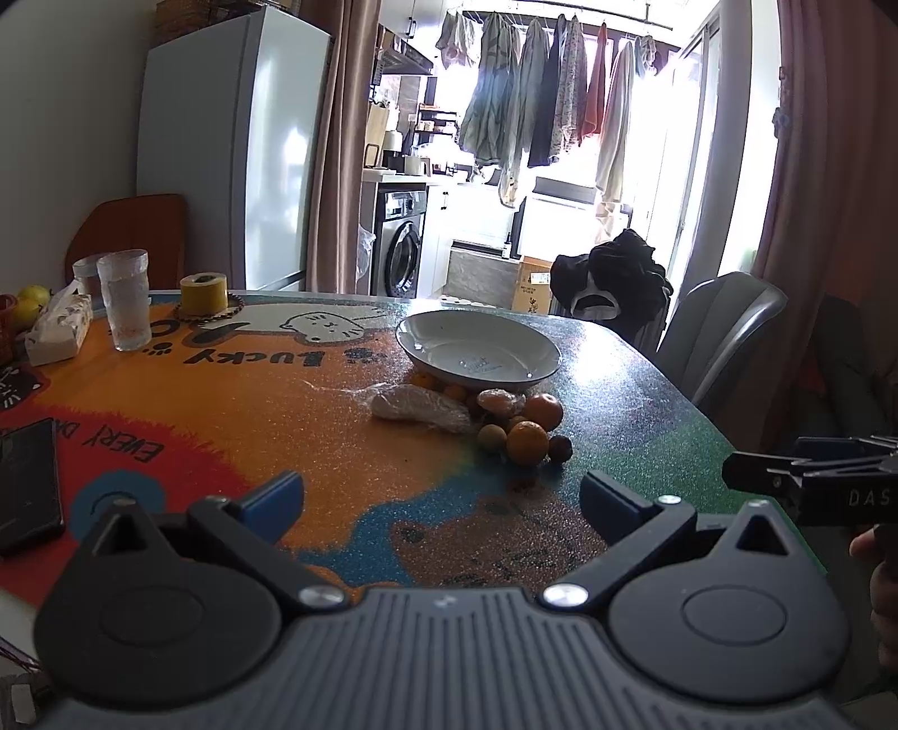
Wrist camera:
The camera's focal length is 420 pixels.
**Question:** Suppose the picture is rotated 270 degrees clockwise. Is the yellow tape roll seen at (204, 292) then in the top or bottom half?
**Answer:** Bottom

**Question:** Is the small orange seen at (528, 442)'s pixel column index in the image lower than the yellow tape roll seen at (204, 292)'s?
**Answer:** No

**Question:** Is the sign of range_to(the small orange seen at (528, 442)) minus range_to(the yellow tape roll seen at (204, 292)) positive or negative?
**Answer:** Negative

